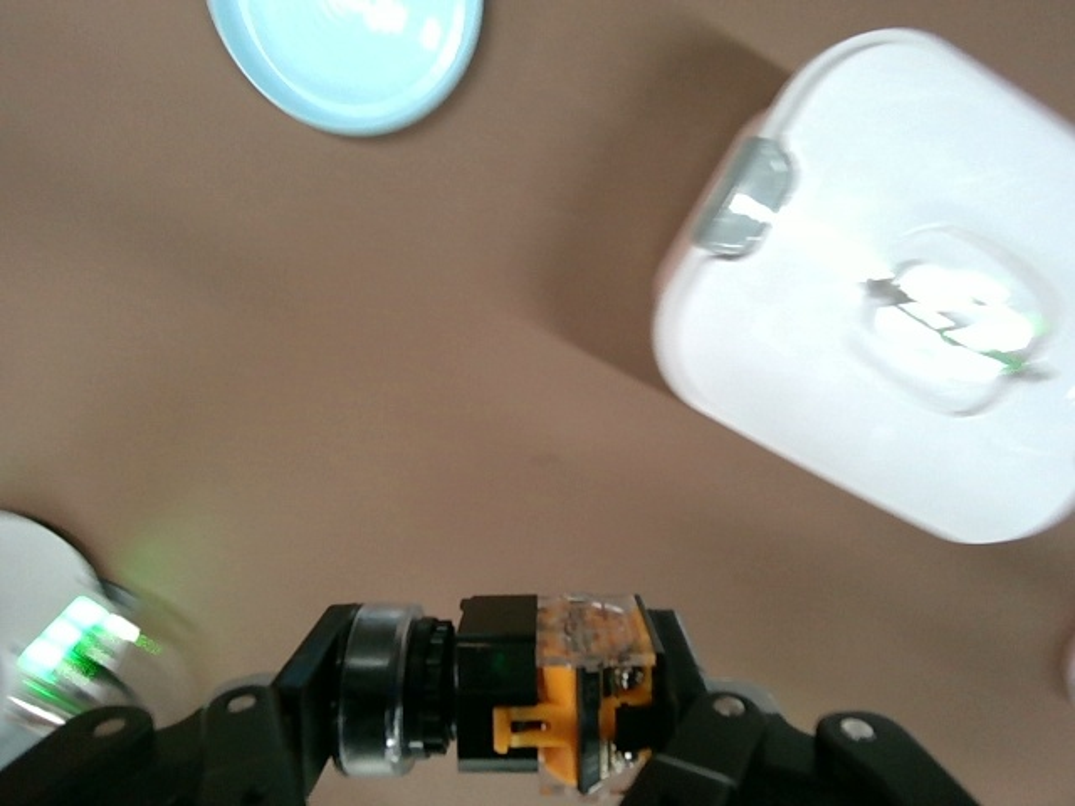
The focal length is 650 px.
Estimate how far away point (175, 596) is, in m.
0.62
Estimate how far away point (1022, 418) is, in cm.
42.2
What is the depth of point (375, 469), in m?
0.58
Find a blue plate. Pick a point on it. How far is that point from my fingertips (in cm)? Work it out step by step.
Where the fingertips would meet: pixel (502, 656), depth: about 16.4 cm
Blue plate: pixel (360, 68), depth: about 46.7 cm
Forward = object depth - fingertip depth = 46.7 - 16.4 = 30.3 cm
Right of the fingertips: about -12.2 cm
Down from the fingertips: about -30.9 cm
Straight-line distance = sqrt(forward^2 + right^2 + down^2) = sqrt(30.3^2 + (-12.2)^2 + (-30.9)^2) = 45.0 cm
